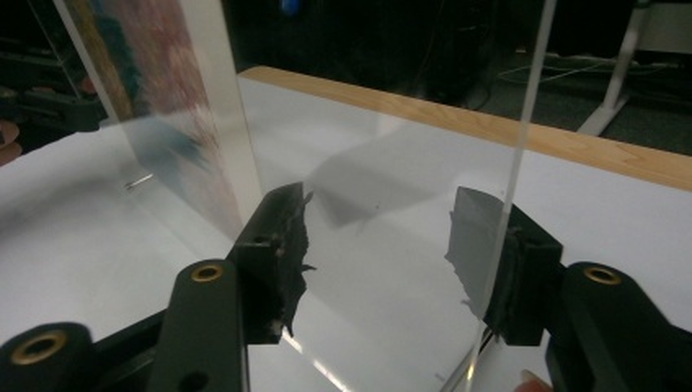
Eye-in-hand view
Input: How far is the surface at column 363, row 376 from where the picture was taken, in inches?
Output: It's about 6.9 inches away.
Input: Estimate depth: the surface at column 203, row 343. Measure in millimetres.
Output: It's about 52 millimetres away.
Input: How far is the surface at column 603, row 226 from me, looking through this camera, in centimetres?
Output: I'd say 21.9 centimetres.
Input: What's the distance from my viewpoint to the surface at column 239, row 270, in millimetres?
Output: I'd estimate 74 millimetres.
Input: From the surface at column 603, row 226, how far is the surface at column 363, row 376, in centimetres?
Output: I'd say 17.3 centimetres.
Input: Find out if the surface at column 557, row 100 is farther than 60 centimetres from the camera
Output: yes
